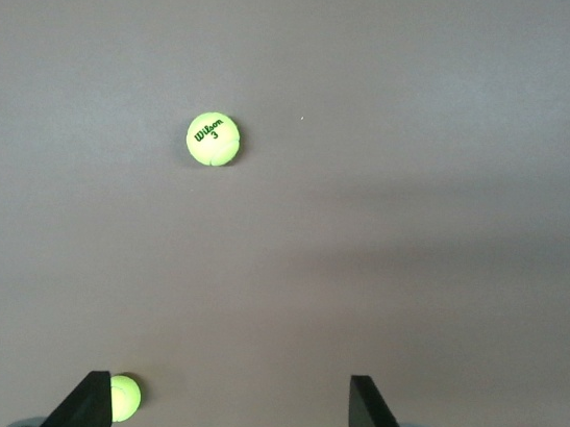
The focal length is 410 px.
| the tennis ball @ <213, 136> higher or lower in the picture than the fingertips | higher |
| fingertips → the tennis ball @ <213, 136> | 39.2 centimeters |
